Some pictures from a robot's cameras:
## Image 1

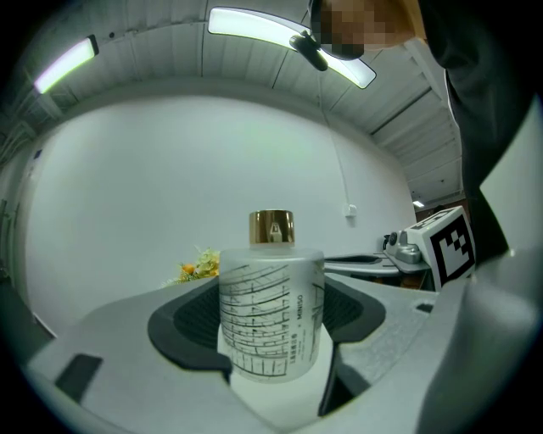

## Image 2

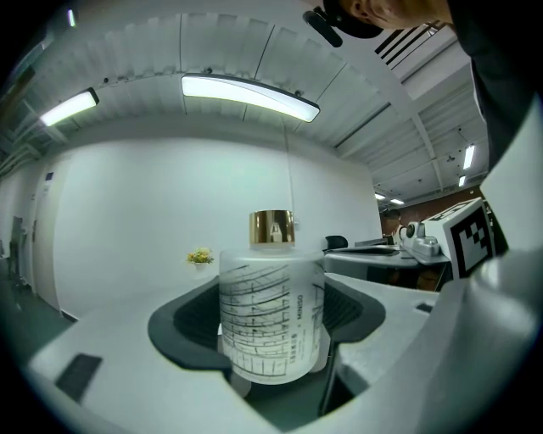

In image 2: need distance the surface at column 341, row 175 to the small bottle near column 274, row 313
210.2 cm
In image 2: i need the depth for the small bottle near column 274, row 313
5.5 cm
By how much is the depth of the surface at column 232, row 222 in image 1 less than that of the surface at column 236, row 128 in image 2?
70.9 cm
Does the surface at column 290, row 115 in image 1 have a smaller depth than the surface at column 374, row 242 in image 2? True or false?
true
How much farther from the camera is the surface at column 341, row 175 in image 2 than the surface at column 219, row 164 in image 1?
114.6 cm
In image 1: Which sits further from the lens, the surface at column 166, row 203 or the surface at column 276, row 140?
the surface at column 276, row 140
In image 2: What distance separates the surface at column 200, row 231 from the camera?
95.5 cm
